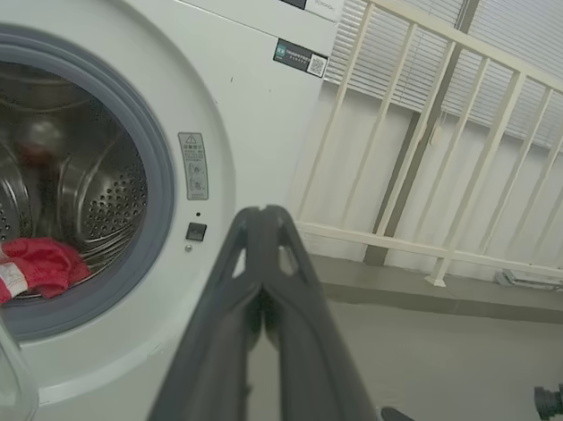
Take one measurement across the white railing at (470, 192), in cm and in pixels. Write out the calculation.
Physical span ≈ 88.9 cm
Edge pixels: (430, 281), (529, 64)
Span in pixels = √((529 − 430)² + (281 − 64)²) = 239 px
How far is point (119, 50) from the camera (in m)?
0.410
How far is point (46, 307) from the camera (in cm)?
48.8
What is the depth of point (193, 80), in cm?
43.2
